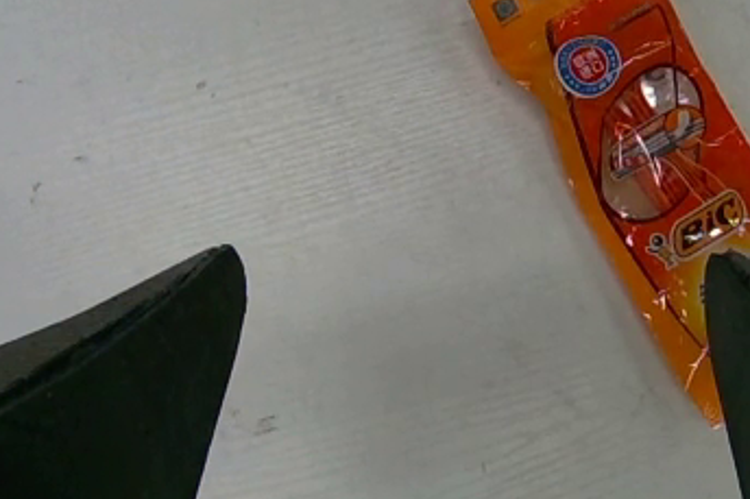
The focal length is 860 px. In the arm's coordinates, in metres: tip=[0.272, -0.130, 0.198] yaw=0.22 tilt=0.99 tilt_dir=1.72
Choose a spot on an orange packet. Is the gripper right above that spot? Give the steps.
Orange packet: pixel (672, 188)
Where the gripper would land: (449, 256)
Gap right in the image ≈ 0.084 m
Gap up in the image ≈ 0.026 m
Image right, in the arm's axes = (cos(yaw), sin(yaw)) = (cos(0.22), sin(0.22)) = (0.976, 0.218)
Image up, in the arm's axes = (-sin(yaw), cos(yaw)) = (-0.218, 0.976)
Move = gap right × image right + gap up × image up = 0.084 × (0.976, 0.218) + 0.026 × (-0.218, 0.976) = (0.076, 0.044) m
Target = tip + move = (0.272, -0.130) + (0.076, 0.044) = (0.348, -0.086) m
Distance to move = √(0.076² + 0.044²) = 0.088 m
Lined up (within 0.02 m)? 0.088 ≥ 0.02, so no
